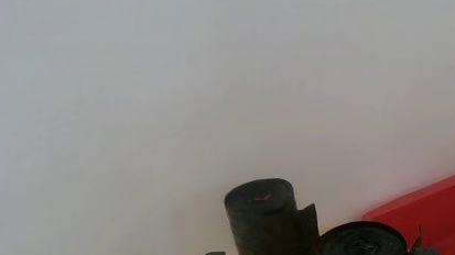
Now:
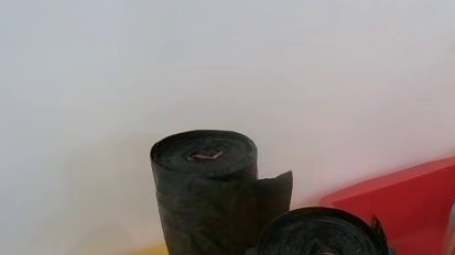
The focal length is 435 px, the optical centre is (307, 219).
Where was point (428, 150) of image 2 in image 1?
out of view
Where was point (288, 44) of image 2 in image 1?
[316, 104]
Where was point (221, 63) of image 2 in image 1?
[268, 127]
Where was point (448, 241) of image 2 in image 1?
out of view
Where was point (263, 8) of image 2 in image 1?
[293, 84]
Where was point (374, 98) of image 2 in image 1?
[396, 129]
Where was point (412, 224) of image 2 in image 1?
[450, 228]
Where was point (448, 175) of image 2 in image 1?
out of view
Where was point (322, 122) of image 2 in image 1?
[354, 156]
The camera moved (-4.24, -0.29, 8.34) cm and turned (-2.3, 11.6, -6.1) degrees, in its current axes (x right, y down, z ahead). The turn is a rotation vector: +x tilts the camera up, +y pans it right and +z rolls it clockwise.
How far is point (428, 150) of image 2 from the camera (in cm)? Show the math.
In image 1: out of view, so can't triangulate
Depth: about 42.4 cm
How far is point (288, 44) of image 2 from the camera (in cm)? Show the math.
In image 1: (316, 104)
Lens distortion: small
Without the rotation = (316, 104) rotated by (2.3, -11.6, 6.1) degrees = (240, 80)
Disparity in x = 240 - 288 = -48 px
Pixels from centre = 240 - 307 = -67 px
Depth = (focal length * move right - pixels from centre * move ahead) / disparity = (435 * (-4.24) - (-67) * 8.34) / (-48) = (-1844.4 - (-558.78)) / (-48) = -1285.62 / (-48) = 26.8 cm
